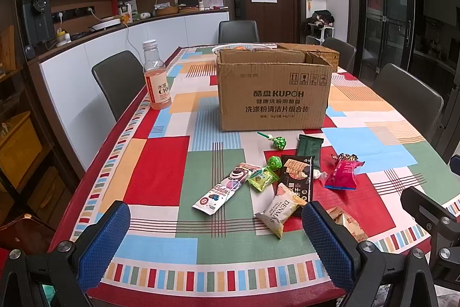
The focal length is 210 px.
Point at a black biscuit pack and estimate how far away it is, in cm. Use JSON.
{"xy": [296, 177], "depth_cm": 30.8}
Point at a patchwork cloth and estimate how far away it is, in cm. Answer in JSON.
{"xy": [157, 170], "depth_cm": 37.1}
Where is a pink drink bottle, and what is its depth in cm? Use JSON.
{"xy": [157, 77], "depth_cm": 52.0}
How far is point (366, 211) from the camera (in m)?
0.25
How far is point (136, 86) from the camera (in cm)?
103.4
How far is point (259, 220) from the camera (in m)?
0.28
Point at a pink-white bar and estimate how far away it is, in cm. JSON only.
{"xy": [224, 192], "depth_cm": 30.3}
